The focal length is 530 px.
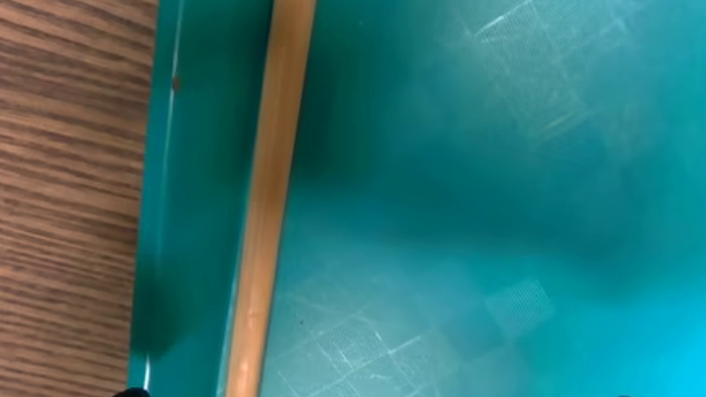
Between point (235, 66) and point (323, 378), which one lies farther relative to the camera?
point (323, 378)

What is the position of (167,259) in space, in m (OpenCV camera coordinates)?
(-0.039, 0.013, 0.111)

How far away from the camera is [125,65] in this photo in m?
0.113

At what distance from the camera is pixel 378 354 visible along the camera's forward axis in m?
0.124

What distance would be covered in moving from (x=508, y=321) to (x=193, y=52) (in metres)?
0.089

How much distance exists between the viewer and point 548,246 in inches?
4.55

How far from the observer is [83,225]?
122 mm

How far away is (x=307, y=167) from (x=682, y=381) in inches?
4.14

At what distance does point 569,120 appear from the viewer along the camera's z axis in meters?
0.109

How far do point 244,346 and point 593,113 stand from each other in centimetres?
9.3

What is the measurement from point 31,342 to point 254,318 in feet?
0.188

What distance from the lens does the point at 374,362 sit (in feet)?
0.408

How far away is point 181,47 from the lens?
3.95 inches

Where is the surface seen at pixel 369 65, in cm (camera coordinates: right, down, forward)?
(0.3, -2.7, 10.8)

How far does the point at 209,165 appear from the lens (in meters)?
0.110

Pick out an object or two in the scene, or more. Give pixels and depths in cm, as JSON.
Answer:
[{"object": "thin wooden stick", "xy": [259, 233], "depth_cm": 11.7}]
